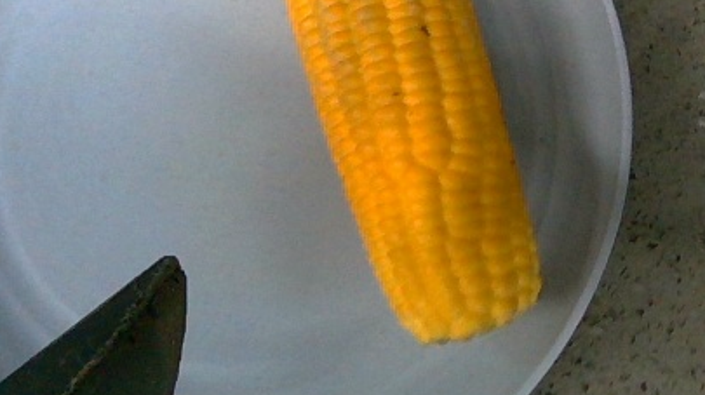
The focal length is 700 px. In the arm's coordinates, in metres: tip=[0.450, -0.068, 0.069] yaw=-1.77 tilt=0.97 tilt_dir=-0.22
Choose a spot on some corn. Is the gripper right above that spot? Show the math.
Corn: at (394, 56)
Spot straight below the gripper: (436, 337)
Gap right in the picture ≈ -0.011 m
Gap up in the picture ≈ 0.062 m
Picture right, in the arm's axes = (cos(yaw), sin(yaw)) = (cos(-1.77), sin(-1.77)) = (-0.198, -0.980)
Picture up, in the arm's axes = (-sin(yaw), cos(yaw)) = (0.980, -0.198)
Move = gap right * picture right + gap up * picture up = -0.011 * (-0.198, -0.980) + 0.062 * (0.980, -0.198) = (0.063, -0.001) m
Target = tip + move = (0.450, -0.068) + (0.063, -0.001) = (0.513, -0.069) m
Distance to move = sqrt(0.063^2 + (-0.001)^2) = 0.063 m
Lined up (within 0.02 m)? 0.063 >= 0.02, so no
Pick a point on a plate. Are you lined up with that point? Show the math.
Plate: at (82, 181)
Spot straight below the gripper: (436, 337)
Gap right in the picture ≈ -0.102 m
Gap up in the picture ≈ 0.047 m
Picture right, in the arm's axes = (cos(yaw), sin(yaw)) = (cos(-1.77), sin(-1.77)) = (-0.198, -0.980)
Picture up, in the arm's axes = (-sin(yaw), cos(yaw)) = (0.980, -0.198)
Move = gap right * picture right + gap up * picture up = -0.102 * (-0.198, -0.980) + 0.047 * (0.980, -0.198) = (0.066, 0.091) m
Target = tip + move = (0.450, -0.068) + (0.066, 0.091) = (0.516, 0.023) m
Distance to move = sqrt(0.066^2 + 0.091^2) = 0.112 m
Lined up (within 0.02 m)? 0.112 >= 0.02, so no
